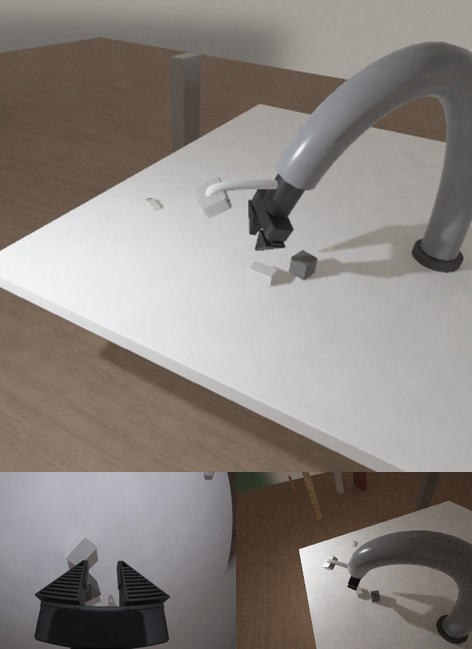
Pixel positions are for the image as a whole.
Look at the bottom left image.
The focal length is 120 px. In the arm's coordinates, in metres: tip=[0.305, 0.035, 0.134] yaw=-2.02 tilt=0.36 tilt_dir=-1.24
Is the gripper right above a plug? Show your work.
Plug: at (208, 472)
Going straight down, the gripper lands at: (91, 536)
Gap right in the image ~ 0.258 m
Gap up in the image ~ 0.141 m
Image right, in the arm's axes = (cos(yaw), sin(yaw)) = (cos(-2.02), sin(-2.02)) = (-0.434, -0.901)
Image up, in the arm's axes = (-sin(yaw), cos(yaw)) = (0.901, -0.434)
Move = gap right * image right + gap up * image up = 0.258 * (-0.434, -0.901) + 0.141 * (0.901, -0.434) = (0.015, -0.294) m
New position = tip + move = (0.305, 0.035) + (0.015, -0.294) = (0.320, -0.259) m
Length of the move = sqrt(0.015**2 + (-0.294)**2) = 0.294 m
Lined up (within 0.02 m)? 0.294 >= 0.02, so no
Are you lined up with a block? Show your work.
Block: at (92, 588)
Going straight down, the gripper lands at: (91, 536)
Gap right in the image ~ -0.007 m
Gap up in the image ~ -0.077 m
Image right, in the arm's axes = (cos(yaw), sin(yaw)) = (cos(-2.02), sin(-2.02)) = (-0.434, -0.901)
Image up, in the arm's axes = (-sin(yaw), cos(yaw)) = (0.901, -0.434)
Move = gap right * image right + gap up * image up = -0.007 * (-0.434, -0.901) + (-0.077) * (0.901, -0.434) = (-0.066, 0.040) m
New position = tip + move = (0.305, 0.035) + (-0.066, 0.040) = (0.239, 0.075) m
Length of the move = sqrt((-0.066)**2 + 0.040**2) = 0.077 m
Lined up (within 0.02 m)? 0.077 >= 0.02, so no
